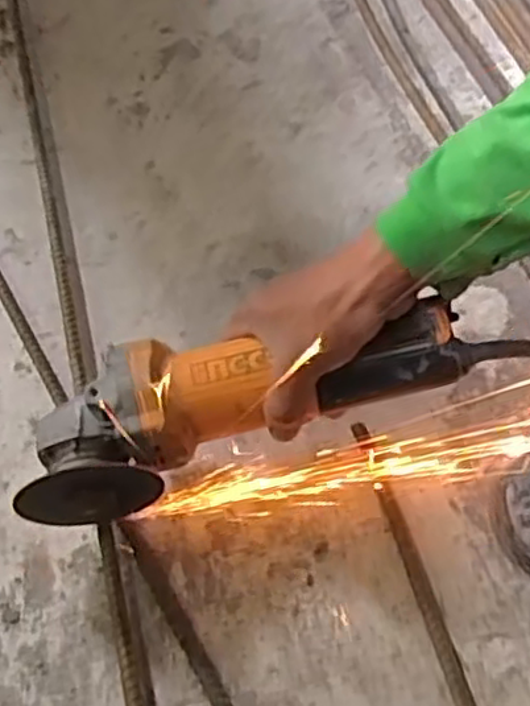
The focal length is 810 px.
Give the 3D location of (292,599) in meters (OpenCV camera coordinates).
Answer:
(0.017, 0.157, 0.508)

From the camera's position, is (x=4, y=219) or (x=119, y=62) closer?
(x=4, y=219)

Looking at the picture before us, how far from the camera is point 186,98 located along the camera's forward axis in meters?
0.776

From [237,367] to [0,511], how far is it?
0.654 feet

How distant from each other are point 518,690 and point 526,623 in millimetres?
42

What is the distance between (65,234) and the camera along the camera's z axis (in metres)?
0.678

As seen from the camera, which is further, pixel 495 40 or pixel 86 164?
pixel 495 40

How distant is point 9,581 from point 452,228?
34.6 centimetres

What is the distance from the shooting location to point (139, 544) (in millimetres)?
523

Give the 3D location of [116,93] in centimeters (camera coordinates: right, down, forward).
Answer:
(-14.0, -24.3, 78.1)

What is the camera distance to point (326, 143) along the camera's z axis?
74.7 cm

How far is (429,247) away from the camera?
16.91 inches

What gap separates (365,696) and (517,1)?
0.688m

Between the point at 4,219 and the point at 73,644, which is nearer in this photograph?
the point at 73,644

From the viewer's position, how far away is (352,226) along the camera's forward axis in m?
0.685

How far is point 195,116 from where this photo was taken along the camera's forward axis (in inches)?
30.03

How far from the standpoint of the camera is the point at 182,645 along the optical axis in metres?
0.484

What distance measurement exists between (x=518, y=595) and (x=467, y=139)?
27.9 centimetres

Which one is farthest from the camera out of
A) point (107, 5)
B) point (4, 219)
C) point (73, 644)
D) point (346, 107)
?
point (107, 5)

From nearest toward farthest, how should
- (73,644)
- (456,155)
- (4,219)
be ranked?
(456,155)
(73,644)
(4,219)

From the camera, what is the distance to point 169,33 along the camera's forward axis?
826mm

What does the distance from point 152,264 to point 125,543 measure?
0.243 metres

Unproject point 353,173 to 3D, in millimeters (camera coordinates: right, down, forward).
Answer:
(76, -154, 725)
